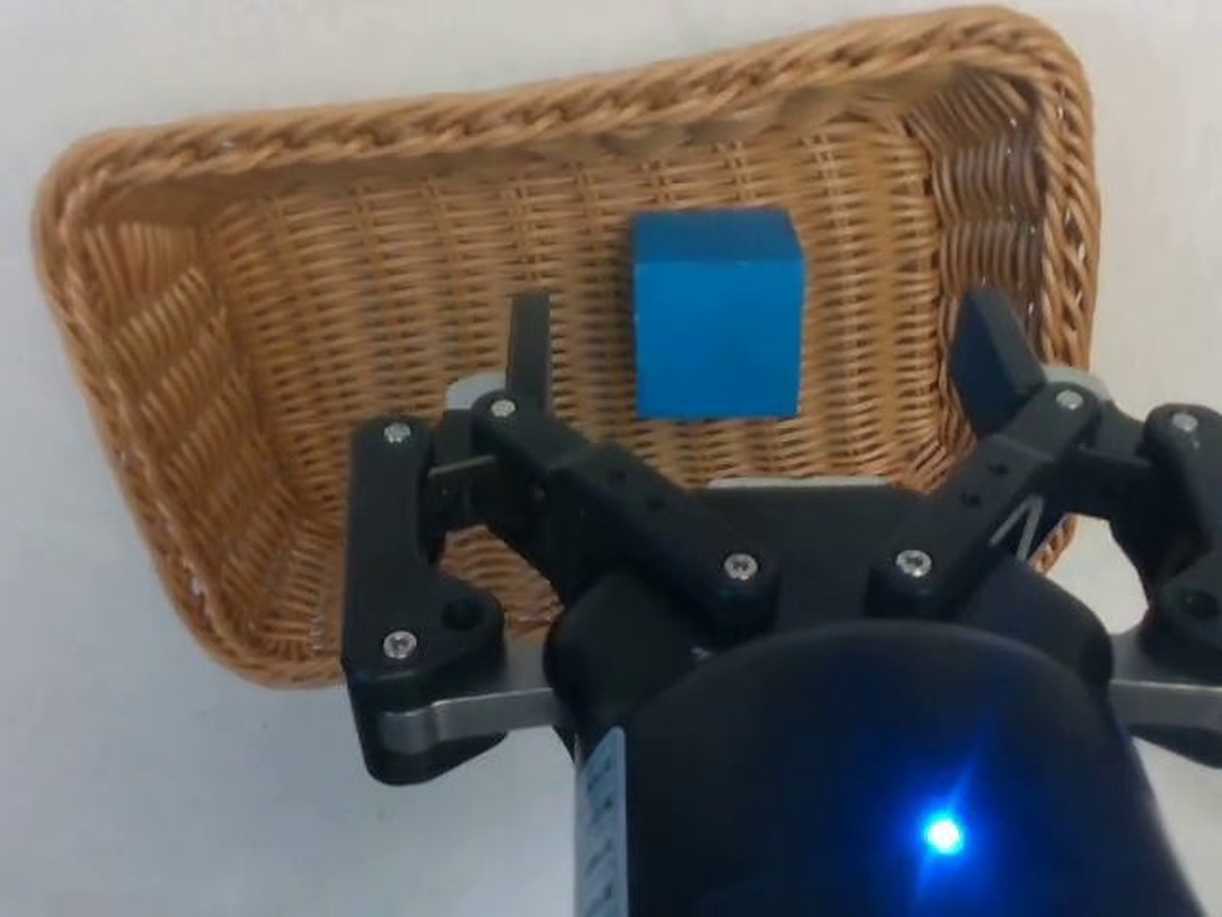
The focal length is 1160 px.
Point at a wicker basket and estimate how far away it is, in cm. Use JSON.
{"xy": [270, 277], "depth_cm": 38.2}
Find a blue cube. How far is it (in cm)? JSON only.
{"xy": [718, 276], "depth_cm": 33.0}
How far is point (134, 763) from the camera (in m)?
0.51
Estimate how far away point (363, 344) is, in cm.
39.4
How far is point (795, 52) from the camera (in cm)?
30.6
